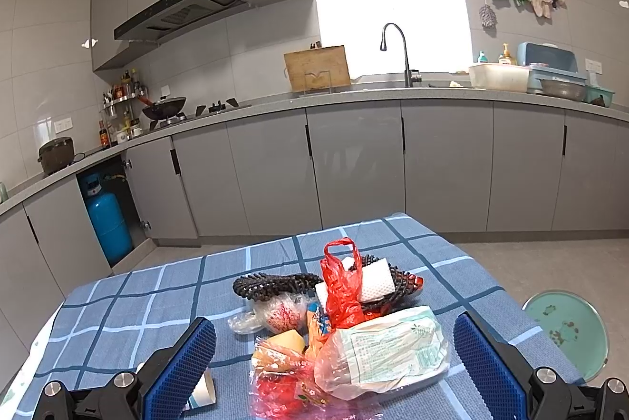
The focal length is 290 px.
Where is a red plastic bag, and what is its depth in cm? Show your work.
Pixel: (344, 283)
Edge pixels: (326, 284), (361, 280)
Size in the image = sqrt((361 - 326)**2 + (284 - 280)**2) = 35 px
Actual size ~ 4.7 cm
Distance from the camera = focal length * actual size / size in the image = 290 * 4.7 / 35 = 38.9 cm
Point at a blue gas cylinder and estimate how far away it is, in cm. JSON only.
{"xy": [103, 210], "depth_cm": 145.2}
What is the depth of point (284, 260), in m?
0.563
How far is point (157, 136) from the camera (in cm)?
141.9
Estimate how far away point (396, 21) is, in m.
1.418
